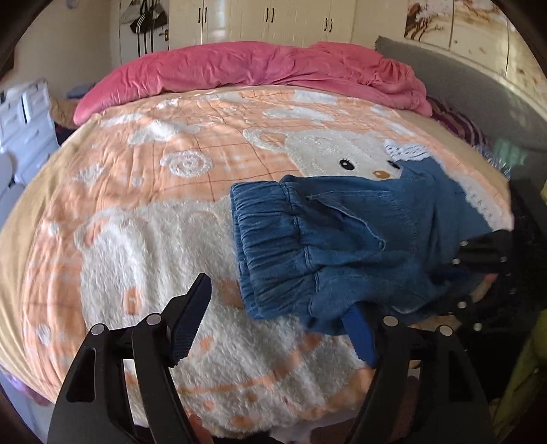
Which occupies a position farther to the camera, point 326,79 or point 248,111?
point 326,79

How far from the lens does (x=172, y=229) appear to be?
7.15 inches

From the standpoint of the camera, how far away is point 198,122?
0.361 meters

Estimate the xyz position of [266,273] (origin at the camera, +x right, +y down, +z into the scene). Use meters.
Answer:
(-0.003, 0.027, 0.116)

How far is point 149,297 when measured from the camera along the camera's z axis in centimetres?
13.7

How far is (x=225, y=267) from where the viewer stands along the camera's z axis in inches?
6.54

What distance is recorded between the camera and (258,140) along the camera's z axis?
1.047 feet

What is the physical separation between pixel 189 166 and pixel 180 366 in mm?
238

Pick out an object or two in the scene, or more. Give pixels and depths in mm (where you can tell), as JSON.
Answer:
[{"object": "lace hem", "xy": [479, 205]}, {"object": "blue denim pants", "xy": [342, 246], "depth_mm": 128}, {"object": "elastic waistband", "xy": [267, 232], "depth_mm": 128}, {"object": "grey headboard", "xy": [462, 89]}, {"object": "pink duvet", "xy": [260, 72], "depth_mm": 666}]

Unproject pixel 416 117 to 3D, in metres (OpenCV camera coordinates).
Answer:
(0.740, -0.549, 0.773)

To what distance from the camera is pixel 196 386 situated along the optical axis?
105mm

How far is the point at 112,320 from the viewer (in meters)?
0.117

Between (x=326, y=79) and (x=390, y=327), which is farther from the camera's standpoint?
(x=326, y=79)

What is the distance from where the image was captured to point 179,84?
0.570 meters

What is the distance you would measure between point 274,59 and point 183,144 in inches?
26.38

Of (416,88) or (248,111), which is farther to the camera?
(416,88)

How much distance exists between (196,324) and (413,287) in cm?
12.9

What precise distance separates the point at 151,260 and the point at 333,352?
164 millimetres
